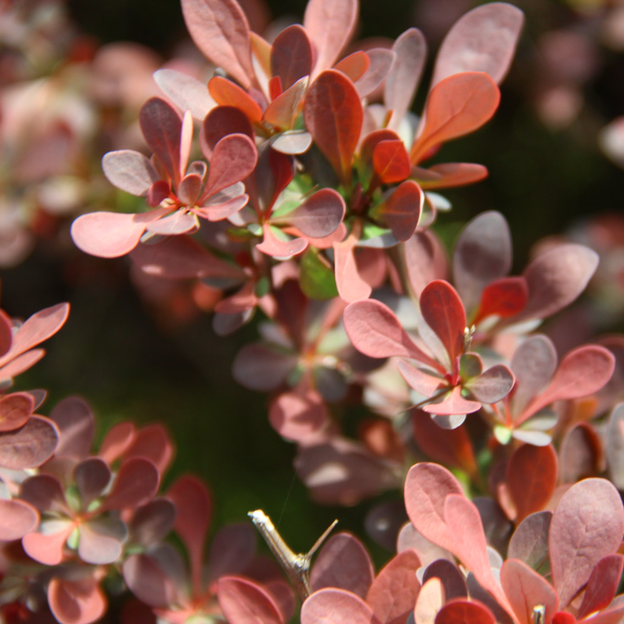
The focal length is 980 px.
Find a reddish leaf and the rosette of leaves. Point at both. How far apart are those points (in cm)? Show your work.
Reddish leaf: at (583, 534), depth: about 15.6 cm
Rosette of leaves: at (168, 183), depth: about 16.5 cm
Gap across the image: about 8.9 cm
Depth gap = 16.5 - 15.6 = 0.9 cm
Total distance = sqrt(gap across the image^2 + depth gap^2) = sqrt(8.9^2 + 0.9^2) = 8.9 cm
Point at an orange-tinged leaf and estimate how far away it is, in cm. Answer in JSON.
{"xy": [334, 119], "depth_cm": 16.6}
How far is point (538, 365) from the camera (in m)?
0.173
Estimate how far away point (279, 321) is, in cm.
19.3
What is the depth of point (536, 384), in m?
0.173
